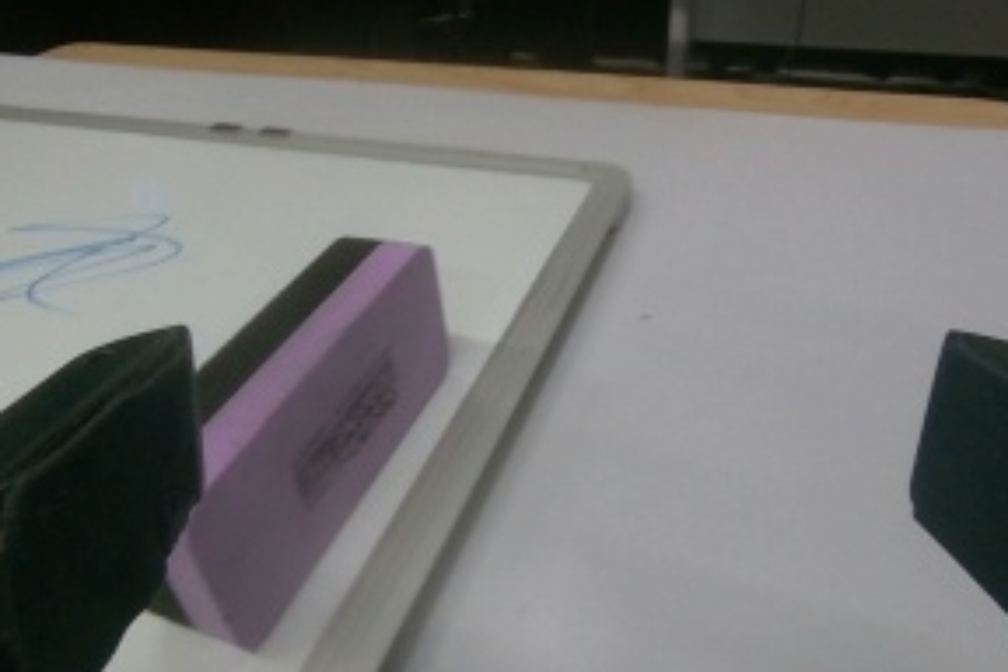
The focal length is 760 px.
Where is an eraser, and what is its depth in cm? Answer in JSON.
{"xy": [316, 386], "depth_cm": 18.3}
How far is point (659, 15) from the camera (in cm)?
187.1
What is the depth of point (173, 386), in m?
0.080
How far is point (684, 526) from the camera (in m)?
0.204
